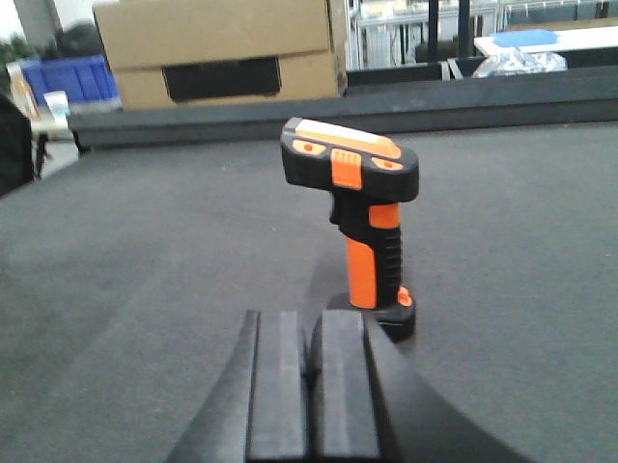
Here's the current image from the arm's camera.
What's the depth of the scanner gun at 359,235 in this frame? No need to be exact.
15 in

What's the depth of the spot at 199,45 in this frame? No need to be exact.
37 in

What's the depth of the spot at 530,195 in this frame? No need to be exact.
24 in

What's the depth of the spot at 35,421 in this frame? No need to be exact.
14 in

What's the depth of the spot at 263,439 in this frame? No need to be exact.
3 in

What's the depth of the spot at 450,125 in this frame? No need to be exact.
35 in

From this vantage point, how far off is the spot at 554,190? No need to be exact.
25 in

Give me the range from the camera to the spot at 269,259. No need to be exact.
21 in

